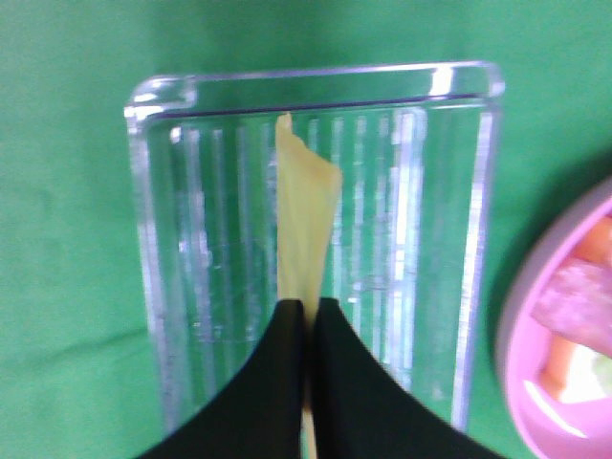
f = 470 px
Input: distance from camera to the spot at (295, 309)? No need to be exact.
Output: 109mm or so.
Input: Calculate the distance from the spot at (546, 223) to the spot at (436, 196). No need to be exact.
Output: I get 68mm.
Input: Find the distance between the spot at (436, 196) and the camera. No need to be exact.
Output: It's 236mm away.
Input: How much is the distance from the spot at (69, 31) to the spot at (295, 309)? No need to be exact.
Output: Looks like 150mm.
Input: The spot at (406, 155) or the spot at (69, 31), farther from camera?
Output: The spot at (406, 155) is deeper.
